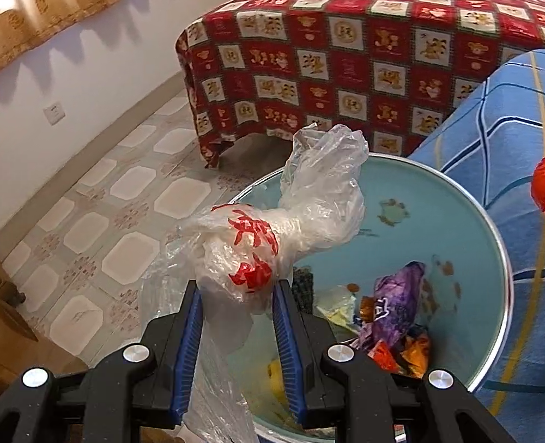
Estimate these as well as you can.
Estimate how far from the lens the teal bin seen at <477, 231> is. 20.9 cm
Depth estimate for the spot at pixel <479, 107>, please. 31.2 cm
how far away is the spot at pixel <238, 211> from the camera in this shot 12.4 cm
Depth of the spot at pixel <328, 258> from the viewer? 34.7 cm
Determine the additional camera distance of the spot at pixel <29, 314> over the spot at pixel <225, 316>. 83.4 cm
